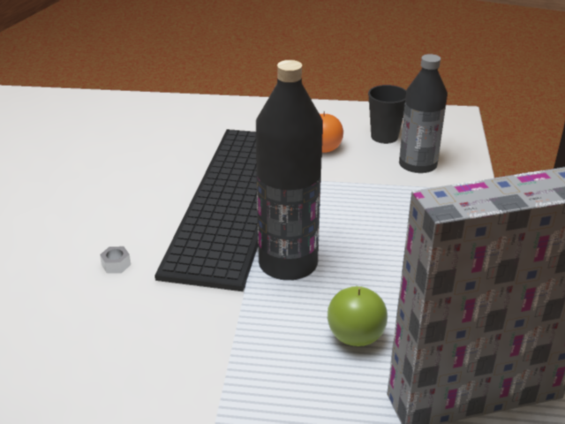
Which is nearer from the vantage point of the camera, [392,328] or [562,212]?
[562,212]

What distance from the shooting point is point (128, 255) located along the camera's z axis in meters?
1.09

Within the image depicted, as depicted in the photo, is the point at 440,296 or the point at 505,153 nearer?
the point at 440,296

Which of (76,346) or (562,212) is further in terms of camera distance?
(76,346)

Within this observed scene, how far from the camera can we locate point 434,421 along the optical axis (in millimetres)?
860

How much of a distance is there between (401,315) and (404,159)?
0.54 m

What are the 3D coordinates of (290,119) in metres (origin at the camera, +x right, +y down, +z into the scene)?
(0.009, -0.115, 0.934)

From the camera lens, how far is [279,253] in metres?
1.04

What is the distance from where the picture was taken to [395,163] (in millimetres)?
1334

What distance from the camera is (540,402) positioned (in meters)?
0.89

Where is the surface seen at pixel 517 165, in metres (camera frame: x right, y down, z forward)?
(0.772, -0.152, 2.495)

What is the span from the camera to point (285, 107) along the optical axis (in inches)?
36.69

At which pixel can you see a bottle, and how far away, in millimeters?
(423, 118), 1247 millimeters

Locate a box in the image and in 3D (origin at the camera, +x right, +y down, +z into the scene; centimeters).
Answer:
[499,291], at (21.7, 7.9, 76.2)

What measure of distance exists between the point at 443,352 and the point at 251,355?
26.4 centimetres

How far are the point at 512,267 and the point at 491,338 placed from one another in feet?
0.32

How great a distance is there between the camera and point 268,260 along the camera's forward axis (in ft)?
3.48

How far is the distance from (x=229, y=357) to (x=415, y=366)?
0.26 m

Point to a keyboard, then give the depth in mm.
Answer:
[218, 222], 1161 mm

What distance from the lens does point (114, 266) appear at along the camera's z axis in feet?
3.54
